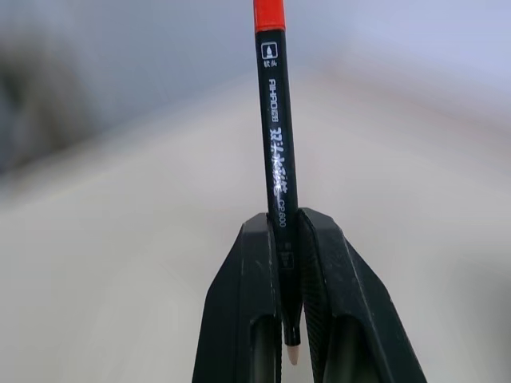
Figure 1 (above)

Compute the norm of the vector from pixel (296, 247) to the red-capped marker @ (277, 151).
It comes to 2.9cm.

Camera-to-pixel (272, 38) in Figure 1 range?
It's roughly 9.7cm from the lens.

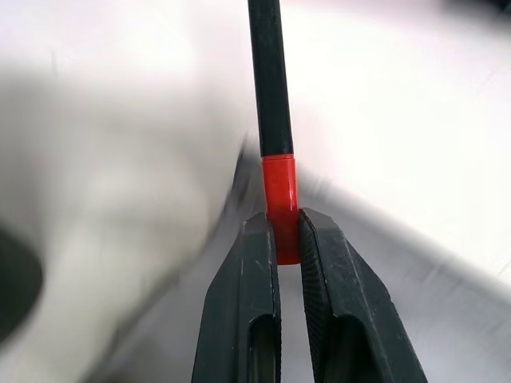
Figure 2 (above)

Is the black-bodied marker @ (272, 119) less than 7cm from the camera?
No.

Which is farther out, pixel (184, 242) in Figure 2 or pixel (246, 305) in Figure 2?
Pixel (184, 242) in Figure 2 lies farther out.

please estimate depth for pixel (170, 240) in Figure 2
Maybe 14.6cm.

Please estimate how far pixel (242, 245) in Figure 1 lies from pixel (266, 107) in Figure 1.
About 4.5cm, straight-line.

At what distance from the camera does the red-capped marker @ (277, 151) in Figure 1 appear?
Maybe 9.6cm.

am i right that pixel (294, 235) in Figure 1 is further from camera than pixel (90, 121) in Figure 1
No.

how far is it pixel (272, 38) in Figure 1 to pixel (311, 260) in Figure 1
My estimate is 6.8cm.

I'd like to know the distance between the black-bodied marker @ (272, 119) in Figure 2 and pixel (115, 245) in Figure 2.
Somewhere around 9.5cm.

